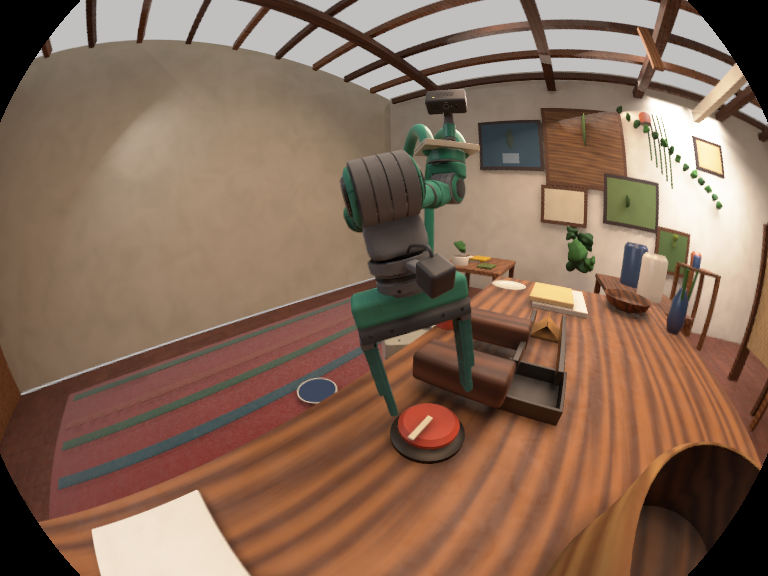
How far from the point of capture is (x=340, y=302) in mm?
3297

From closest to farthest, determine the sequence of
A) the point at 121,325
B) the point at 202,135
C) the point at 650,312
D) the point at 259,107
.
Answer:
the point at 650,312 → the point at 121,325 → the point at 202,135 → the point at 259,107

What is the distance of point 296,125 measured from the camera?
2821mm

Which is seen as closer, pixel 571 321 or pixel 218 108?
pixel 571 321

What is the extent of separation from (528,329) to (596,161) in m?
3.559

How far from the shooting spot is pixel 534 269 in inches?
128.70

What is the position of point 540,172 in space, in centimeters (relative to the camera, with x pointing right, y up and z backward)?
(223.0, 164.6, -285.1)

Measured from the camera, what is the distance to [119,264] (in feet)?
4.979

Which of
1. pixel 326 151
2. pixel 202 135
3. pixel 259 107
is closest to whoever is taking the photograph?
pixel 202 135

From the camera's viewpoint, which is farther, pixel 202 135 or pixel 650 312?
pixel 202 135

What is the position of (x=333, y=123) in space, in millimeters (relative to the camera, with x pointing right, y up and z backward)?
(-780, 2542, -3272)

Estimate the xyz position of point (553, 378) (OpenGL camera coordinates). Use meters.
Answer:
(0.363, -0.194, -0.431)

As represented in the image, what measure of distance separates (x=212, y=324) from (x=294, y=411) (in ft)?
6.204

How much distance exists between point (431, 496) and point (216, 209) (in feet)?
10.073

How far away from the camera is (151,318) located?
1876 mm

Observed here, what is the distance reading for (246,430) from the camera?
1152mm

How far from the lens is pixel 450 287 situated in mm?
194

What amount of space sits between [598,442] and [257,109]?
3.786 m

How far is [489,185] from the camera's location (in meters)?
3.402

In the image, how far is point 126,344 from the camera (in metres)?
1.630

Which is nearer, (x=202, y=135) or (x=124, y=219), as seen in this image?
(x=124, y=219)

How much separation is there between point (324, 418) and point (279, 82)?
12.616 ft

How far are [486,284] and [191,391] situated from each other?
13.184 feet
